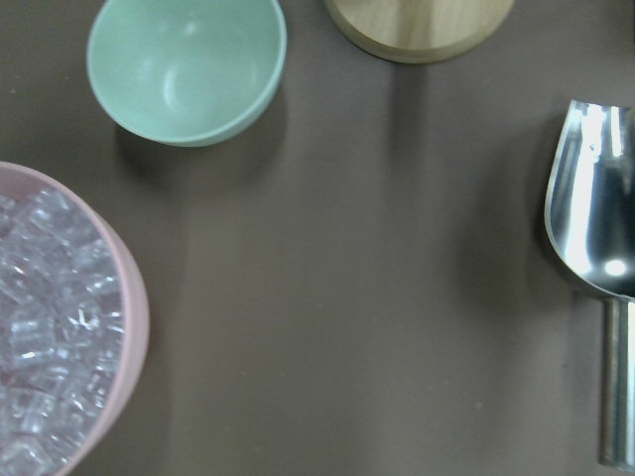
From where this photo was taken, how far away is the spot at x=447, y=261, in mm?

That's 324 millimetres.

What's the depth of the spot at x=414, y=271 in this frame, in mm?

325 millimetres from the camera.

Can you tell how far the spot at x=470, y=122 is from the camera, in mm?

That's 338 millimetres.

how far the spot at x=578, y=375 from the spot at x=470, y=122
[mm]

Just about 190 millimetres.

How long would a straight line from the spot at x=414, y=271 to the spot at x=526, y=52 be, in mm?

Roughly 186 millimetres in a straight line.

